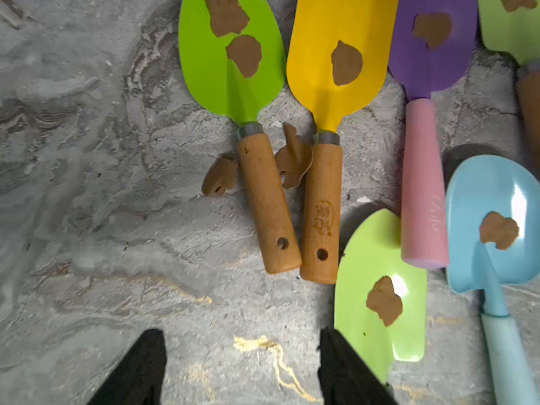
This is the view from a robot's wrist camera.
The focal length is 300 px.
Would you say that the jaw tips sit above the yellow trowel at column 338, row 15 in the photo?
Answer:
No.
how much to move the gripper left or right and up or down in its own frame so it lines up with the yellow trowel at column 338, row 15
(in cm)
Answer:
To center the yellow trowel at column 338, row 15 on the tool axis, the gripper moves 6.4 centimetres to the right and 8.7 centimetres up.
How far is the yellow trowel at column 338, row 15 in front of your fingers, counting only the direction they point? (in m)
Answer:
0.169 metres ahead.
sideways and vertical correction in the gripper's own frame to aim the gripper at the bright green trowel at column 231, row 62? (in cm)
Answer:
Move the gripper 1.0 centimetres to the left and 6.0 centimetres up.
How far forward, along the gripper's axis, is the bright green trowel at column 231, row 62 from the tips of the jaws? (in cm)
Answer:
I'd say 16.0 centimetres.
